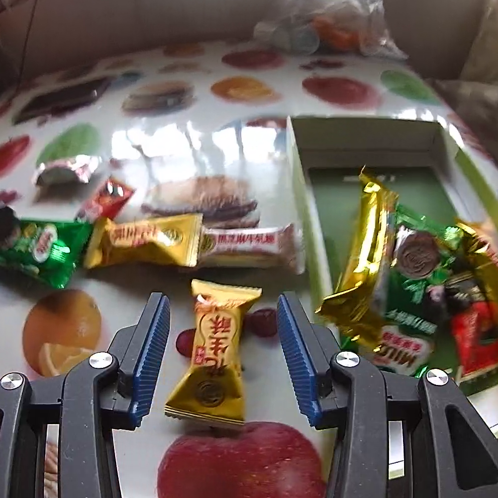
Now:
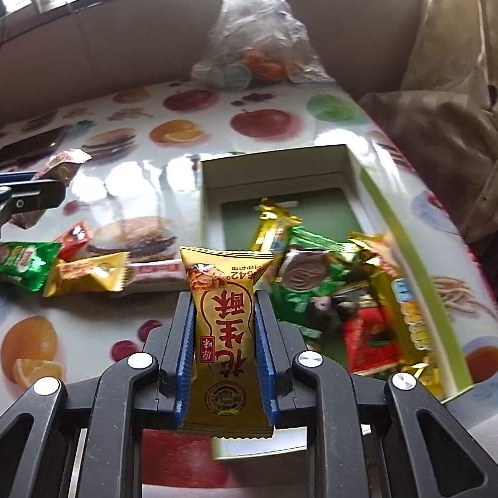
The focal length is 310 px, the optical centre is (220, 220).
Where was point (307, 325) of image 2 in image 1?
[424, 317]
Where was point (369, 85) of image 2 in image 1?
[429, 70]
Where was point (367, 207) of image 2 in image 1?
[461, 192]
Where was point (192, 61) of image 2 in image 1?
[253, 20]
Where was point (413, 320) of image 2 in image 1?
out of view
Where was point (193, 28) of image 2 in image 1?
out of view
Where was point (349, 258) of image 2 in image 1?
[453, 245]
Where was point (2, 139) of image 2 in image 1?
[34, 90]
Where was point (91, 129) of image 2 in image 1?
[138, 81]
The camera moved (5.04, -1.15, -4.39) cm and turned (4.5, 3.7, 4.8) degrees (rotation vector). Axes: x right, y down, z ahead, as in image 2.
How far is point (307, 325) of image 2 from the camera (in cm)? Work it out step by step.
In image 1: (424, 317)
Lens distortion: too large to triangulate
Estimated depth ≈ 18.0 cm
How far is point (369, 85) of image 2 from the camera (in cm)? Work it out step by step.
In image 1: (429, 70)
Lens distortion: too large to triangulate
Estimated depth ≈ 59.6 cm
